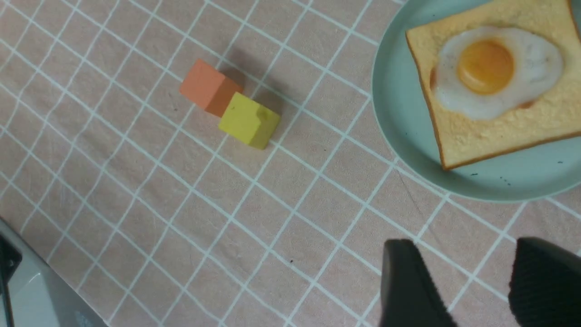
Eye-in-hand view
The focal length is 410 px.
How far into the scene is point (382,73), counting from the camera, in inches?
13.5 in or so.
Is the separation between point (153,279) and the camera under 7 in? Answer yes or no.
No.
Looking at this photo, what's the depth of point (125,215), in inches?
16.3 in.
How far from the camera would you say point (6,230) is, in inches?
17.8 in.
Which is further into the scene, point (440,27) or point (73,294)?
Point (73,294) is further.
